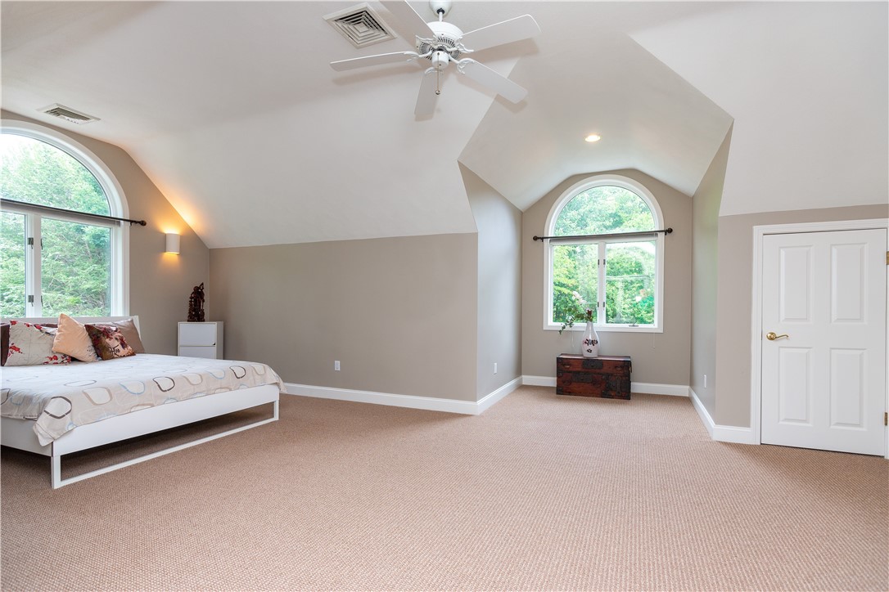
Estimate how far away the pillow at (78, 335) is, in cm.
393.2
